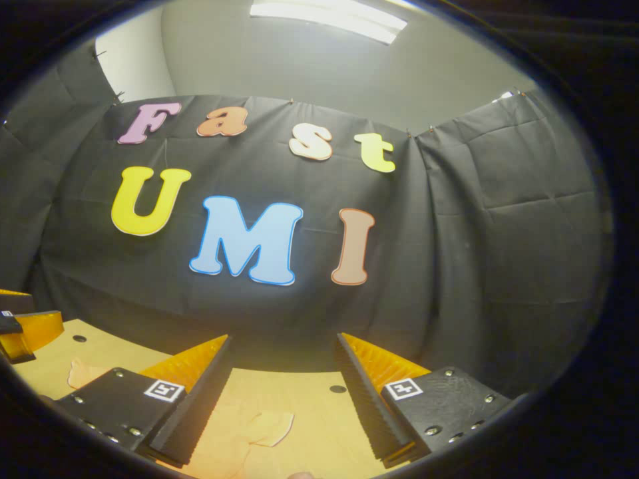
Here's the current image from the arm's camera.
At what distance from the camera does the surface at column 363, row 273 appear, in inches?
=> 29.1 inches
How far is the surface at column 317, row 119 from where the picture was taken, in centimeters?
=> 100.9 centimeters
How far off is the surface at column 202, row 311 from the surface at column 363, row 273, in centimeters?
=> 56.0 centimeters
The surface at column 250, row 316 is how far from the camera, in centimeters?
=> 59.6 centimeters
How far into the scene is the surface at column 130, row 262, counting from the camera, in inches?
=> 19.8 inches
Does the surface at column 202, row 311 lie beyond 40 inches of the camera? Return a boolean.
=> false
